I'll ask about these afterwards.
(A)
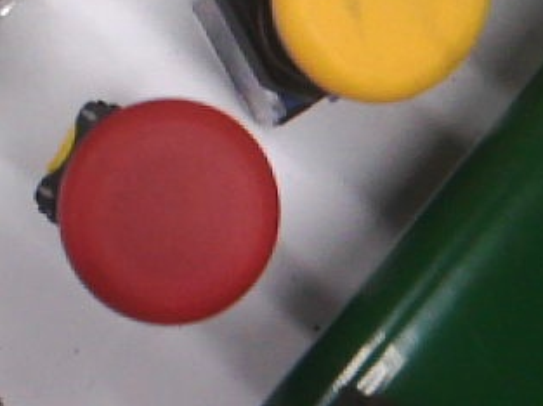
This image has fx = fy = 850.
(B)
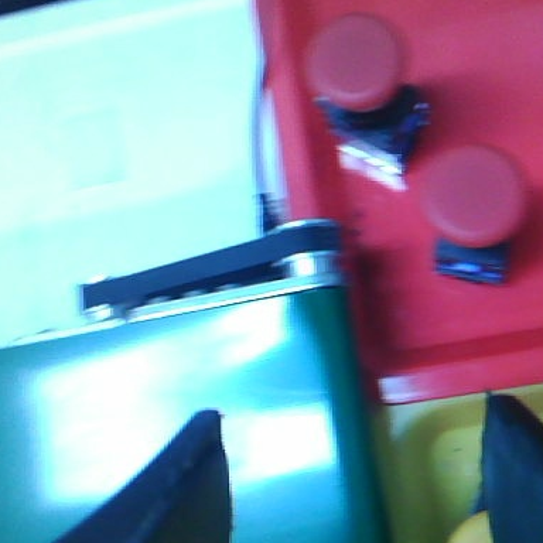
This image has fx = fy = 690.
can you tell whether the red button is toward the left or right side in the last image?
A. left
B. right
B
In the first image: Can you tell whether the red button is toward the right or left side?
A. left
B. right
A
